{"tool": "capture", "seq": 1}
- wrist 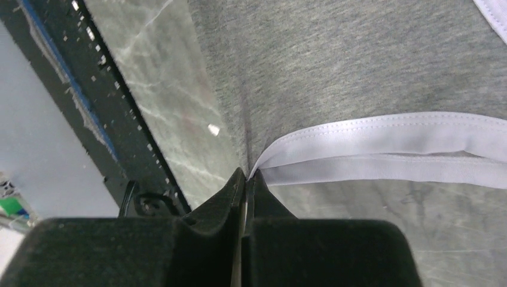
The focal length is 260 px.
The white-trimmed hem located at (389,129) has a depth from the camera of 5.4 inches.
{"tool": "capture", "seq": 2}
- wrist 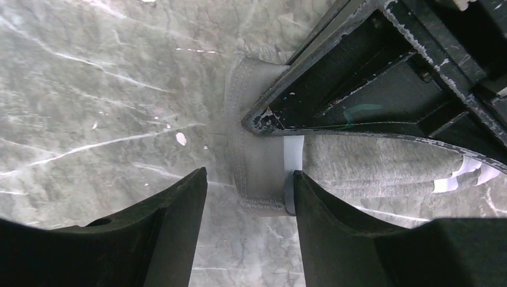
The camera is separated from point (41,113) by 5.3 inches.
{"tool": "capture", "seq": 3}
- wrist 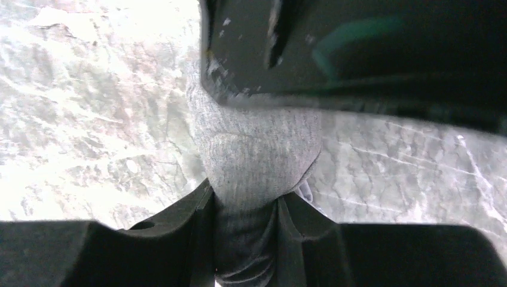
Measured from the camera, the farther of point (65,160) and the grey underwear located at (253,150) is point (65,160).
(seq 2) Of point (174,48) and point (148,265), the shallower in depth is point (148,265).
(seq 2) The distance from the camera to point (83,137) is 5.6 inches.
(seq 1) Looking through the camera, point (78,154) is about 12.4 inches away.
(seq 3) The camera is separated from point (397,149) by 5.9 inches.
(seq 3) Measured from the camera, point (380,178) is 6.2 inches away.
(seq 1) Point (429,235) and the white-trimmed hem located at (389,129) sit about 3.0 inches from each other.
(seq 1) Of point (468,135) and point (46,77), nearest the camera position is point (468,135).
